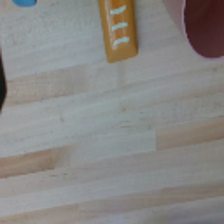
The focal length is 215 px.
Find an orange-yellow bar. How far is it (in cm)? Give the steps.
Position in the image: (119, 30)
Edge pixels: (104, 31), (136, 28)
Size in the image = √((136 − 104)² + (31 − 28)²) = 32 px
True size ≈ 4.2 cm
Distance from the camera = focal length × true size ÷ size in the image = 215 × 4.2 ÷ 32 = 28.2 cm
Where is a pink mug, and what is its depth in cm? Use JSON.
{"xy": [207, 27], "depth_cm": 26.9}
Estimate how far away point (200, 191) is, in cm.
40.7
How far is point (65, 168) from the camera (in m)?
0.385
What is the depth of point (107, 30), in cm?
28.4
